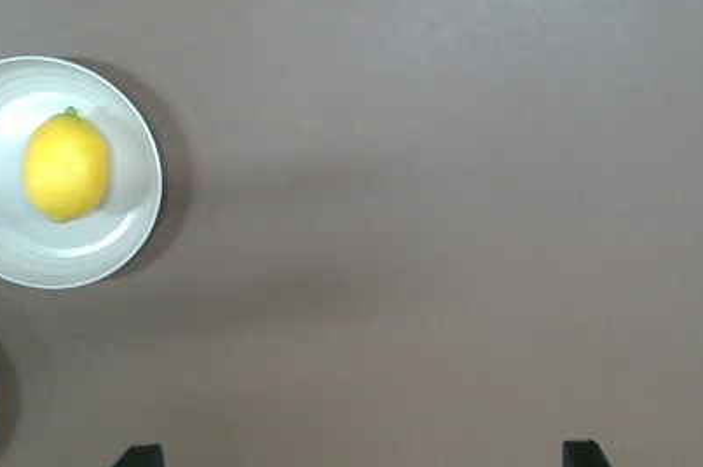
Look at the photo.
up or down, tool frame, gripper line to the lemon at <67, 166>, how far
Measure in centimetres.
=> 4.9 cm up
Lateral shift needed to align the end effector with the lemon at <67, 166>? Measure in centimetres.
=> 25.2 cm to the left
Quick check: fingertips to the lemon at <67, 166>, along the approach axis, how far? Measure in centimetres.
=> 36.9 cm
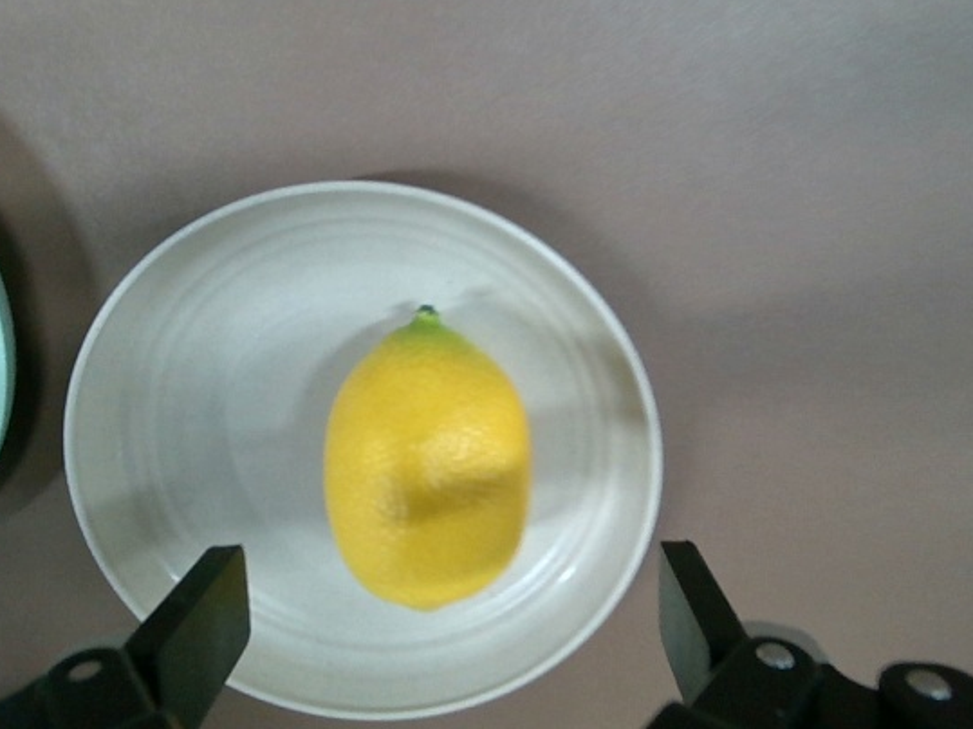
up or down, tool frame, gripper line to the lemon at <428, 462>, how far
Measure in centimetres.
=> 1.1 cm up
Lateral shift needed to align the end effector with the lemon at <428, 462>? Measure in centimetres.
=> 0.9 cm to the left
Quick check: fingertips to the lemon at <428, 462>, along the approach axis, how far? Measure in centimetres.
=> 3.0 cm
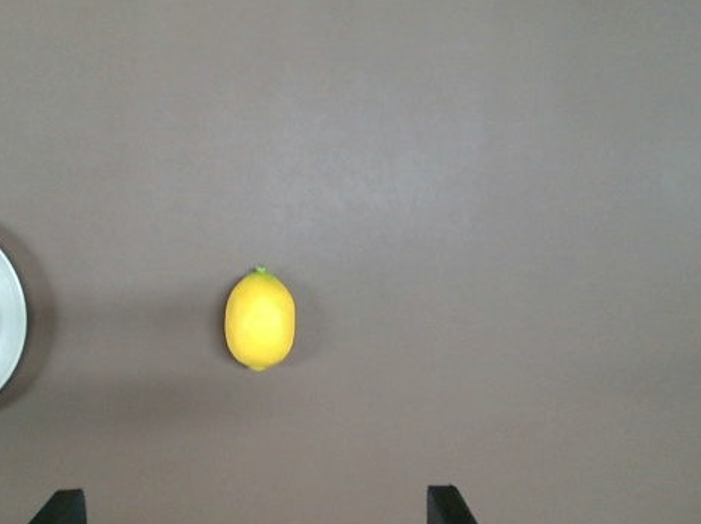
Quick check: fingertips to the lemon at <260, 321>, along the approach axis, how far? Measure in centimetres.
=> 33.3 cm
